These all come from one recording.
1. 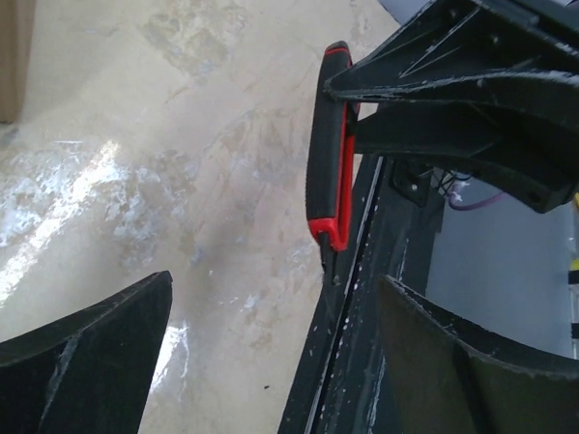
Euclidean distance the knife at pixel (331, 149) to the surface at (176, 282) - 8.2 inches
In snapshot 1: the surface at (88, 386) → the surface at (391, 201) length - 18.4 inches
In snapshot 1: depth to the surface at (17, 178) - 11.1 inches
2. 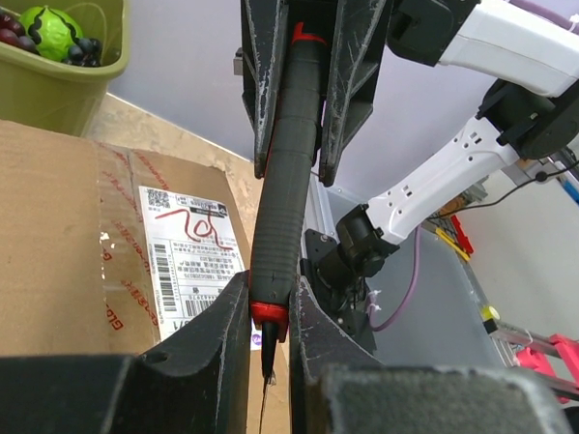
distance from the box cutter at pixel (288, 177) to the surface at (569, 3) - 28.5 inches
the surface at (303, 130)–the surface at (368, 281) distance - 23.9 inches
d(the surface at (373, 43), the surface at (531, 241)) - 106.0 inches
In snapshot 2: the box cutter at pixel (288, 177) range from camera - 5.3 inches
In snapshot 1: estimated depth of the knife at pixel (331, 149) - 7.1 inches
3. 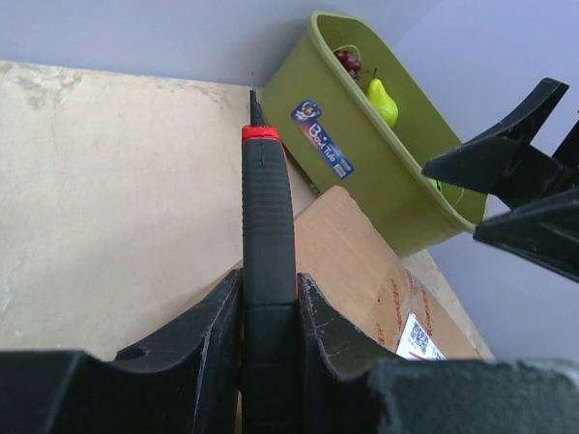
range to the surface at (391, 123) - 26.5 inches
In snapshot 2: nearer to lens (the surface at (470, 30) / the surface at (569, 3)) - The surface at (470, 30)
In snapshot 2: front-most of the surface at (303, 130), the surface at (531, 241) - The surface at (303, 130)
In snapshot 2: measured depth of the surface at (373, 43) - 6.7 inches
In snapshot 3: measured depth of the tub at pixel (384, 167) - 19.5 inches
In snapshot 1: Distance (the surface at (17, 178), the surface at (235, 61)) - 10.0 inches
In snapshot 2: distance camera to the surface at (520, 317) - 87.6 inches
